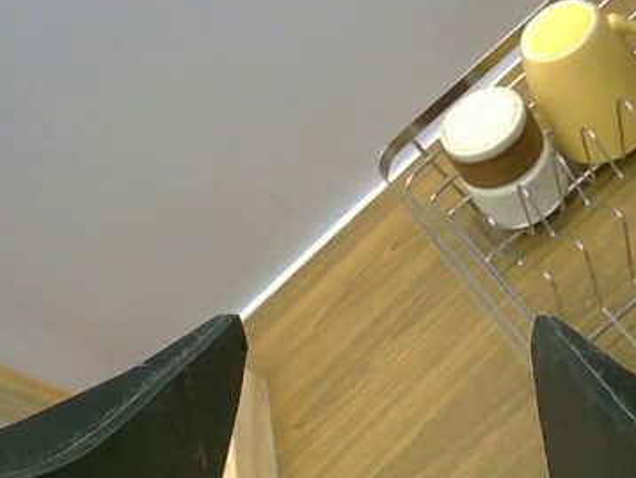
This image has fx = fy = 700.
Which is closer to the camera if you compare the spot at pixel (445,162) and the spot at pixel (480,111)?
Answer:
the spot at pixel (480,111)
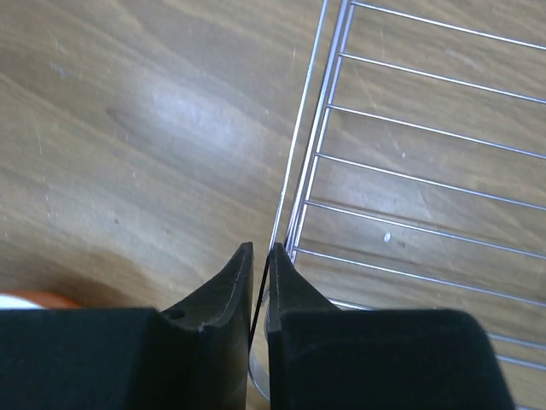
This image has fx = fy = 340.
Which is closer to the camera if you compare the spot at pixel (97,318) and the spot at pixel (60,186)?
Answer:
the spot at pixel (97,318)
